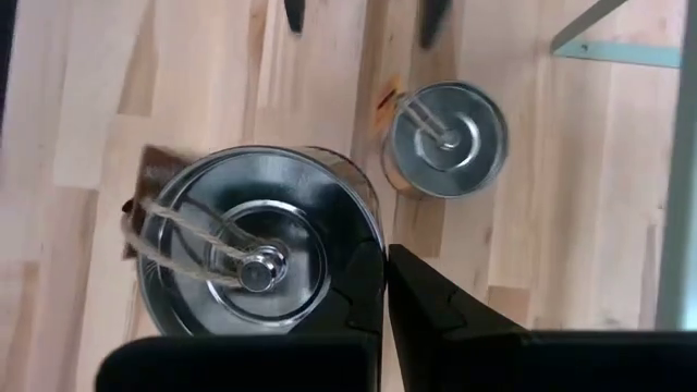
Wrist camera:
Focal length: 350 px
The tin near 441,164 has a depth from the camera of 0.224 meters.
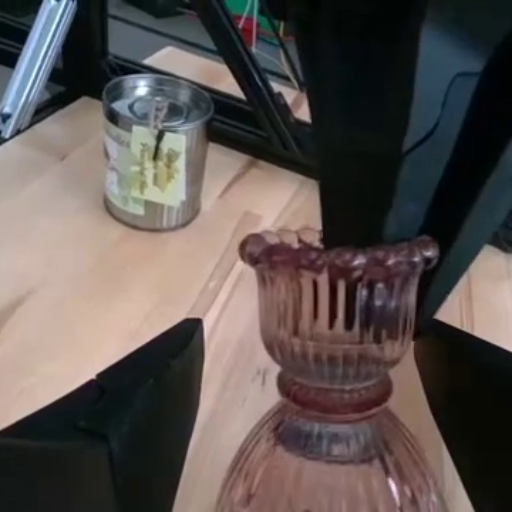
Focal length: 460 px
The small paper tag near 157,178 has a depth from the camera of 0.309 meters.
